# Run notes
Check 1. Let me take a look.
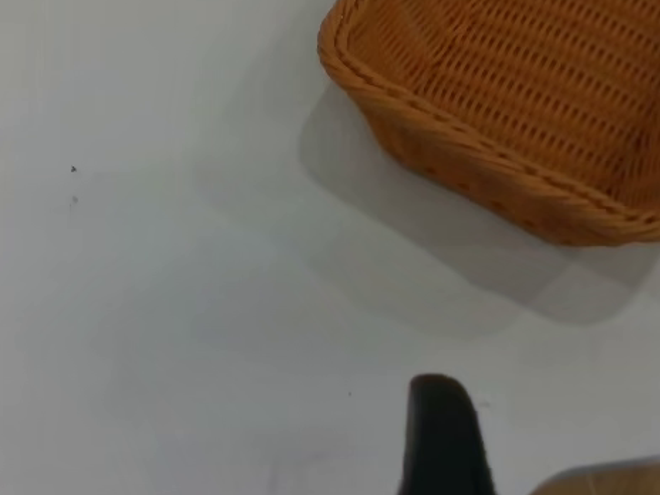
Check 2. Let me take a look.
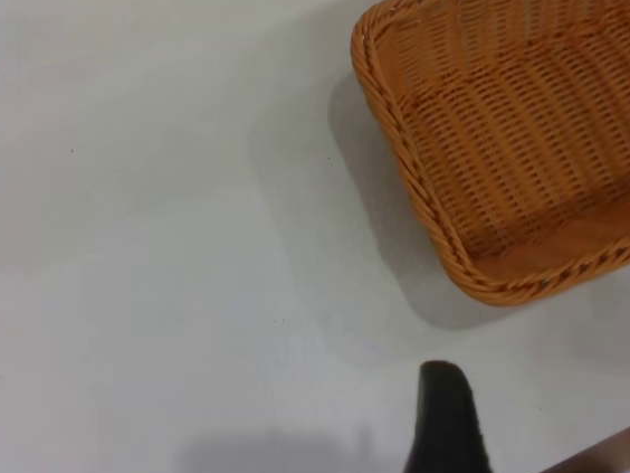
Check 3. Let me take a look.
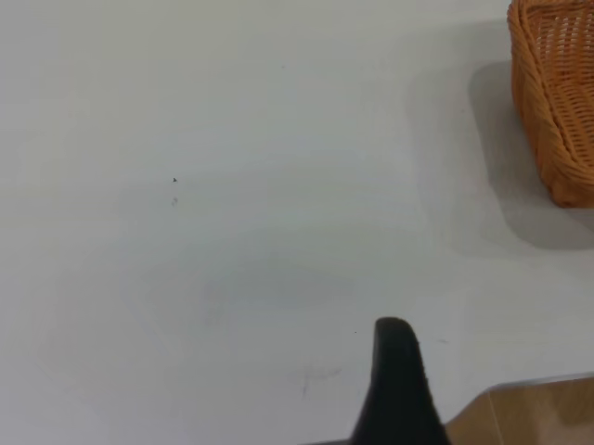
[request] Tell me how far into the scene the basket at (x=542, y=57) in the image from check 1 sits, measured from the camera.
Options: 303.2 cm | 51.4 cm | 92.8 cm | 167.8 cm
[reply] 51.4 cm
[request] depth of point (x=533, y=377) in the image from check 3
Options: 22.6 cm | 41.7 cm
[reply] 41.7 cm
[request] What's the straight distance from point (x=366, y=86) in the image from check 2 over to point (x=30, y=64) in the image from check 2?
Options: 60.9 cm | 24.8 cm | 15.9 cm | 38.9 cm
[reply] 24.8 cm
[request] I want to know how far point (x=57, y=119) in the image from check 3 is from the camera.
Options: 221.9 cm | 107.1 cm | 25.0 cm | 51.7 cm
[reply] 51.7 cm
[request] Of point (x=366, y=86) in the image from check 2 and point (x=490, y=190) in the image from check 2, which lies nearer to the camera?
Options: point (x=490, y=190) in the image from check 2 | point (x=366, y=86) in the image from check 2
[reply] point (x=366, y=86) in the image from check 2
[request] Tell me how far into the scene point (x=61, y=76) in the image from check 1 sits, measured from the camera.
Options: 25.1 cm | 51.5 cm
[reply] 51.5 cm
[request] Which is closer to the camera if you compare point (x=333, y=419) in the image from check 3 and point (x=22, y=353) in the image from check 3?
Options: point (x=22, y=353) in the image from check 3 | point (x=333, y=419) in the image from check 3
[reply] point (x=333, y=419) in the image from check 3
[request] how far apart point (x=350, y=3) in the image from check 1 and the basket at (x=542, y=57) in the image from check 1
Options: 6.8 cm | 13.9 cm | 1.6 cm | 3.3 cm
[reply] 13.9 cm
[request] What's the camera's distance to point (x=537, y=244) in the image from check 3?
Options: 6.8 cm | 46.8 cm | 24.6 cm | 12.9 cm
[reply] 46.8 cm
